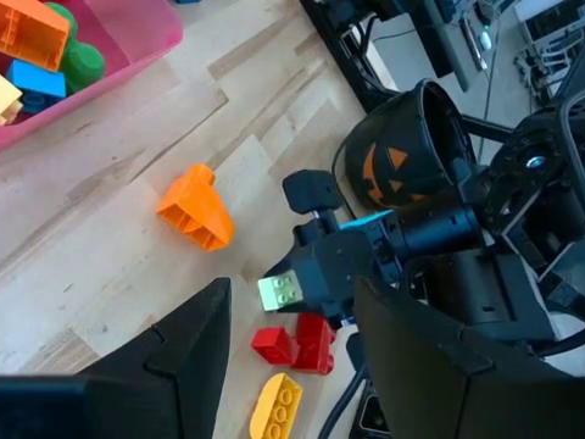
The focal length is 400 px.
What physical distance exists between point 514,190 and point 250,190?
9.90 inches

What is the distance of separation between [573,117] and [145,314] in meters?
0.328

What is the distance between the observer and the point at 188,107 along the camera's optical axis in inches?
15.39

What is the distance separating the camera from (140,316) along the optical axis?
0.299 m

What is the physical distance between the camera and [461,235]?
289mm

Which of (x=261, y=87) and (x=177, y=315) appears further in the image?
(x=261, y=87)

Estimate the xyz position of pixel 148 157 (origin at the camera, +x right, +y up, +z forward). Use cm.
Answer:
(-12.8, 5.4, 34.0)

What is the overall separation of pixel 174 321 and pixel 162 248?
0.879 feet

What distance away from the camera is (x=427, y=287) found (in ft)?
0.928

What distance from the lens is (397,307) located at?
0.086 metres

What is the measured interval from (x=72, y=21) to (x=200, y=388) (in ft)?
1.000

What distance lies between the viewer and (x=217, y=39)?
1.477 ft

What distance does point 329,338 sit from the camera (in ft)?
1.370

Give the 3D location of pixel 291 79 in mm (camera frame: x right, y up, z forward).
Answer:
(-2, 191, 545)

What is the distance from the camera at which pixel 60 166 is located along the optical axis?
281 mm

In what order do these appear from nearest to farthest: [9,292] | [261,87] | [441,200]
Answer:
[9,292] < [441,200] < [261,87]

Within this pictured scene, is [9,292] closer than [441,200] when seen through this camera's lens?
Yes

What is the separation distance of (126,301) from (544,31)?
5.992 m

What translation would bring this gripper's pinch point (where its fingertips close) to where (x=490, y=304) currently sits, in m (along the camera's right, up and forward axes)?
(0.119, -0.032, 0.140)

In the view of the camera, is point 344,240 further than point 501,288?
Yes

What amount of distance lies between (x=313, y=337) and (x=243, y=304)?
3.33 inches

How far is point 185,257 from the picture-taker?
13.52 inches

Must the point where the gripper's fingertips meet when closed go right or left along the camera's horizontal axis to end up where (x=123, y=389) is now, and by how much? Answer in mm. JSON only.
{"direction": "left", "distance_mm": 19}

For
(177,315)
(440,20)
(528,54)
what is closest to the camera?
(177,315)

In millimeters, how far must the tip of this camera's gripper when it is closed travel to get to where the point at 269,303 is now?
291

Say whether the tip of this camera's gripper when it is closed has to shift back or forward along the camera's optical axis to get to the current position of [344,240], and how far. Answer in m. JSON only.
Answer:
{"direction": "forward", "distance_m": 0.198}

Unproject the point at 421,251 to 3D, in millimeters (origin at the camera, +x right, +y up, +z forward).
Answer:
(96, -25, 306)
